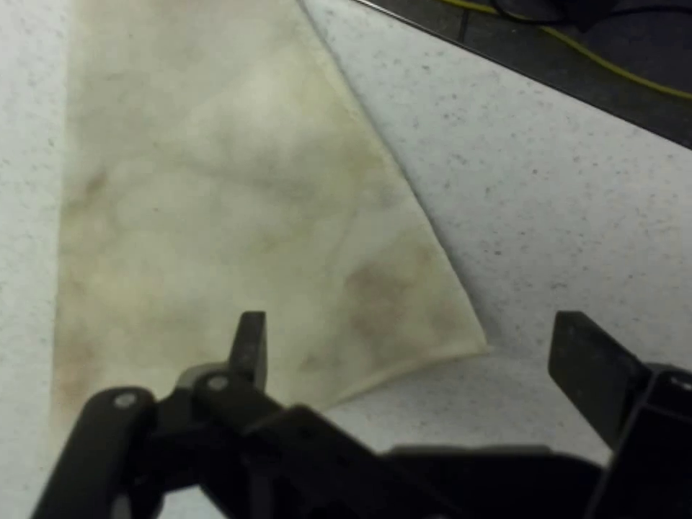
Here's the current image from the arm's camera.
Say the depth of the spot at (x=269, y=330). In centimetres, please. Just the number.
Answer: 25.0
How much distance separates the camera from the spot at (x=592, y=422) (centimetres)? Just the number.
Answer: 14.2
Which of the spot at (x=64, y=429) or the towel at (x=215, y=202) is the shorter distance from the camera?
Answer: towel at (x=215, y=202)
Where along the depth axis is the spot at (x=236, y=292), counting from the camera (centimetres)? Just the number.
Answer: 24.4
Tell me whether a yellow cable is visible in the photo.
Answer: Yes, at the upper right.
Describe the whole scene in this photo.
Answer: A stained, cream-colored cloth lies on a pale speckled surface, with one corner pointing toward the right. Black gripper fingers reach in from the bottom of the view. Past the edge of the surface at the upper right is a dark area with a yellow cable and a black cable.
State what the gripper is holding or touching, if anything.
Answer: The gripper is open and does not appear to be holding anything.
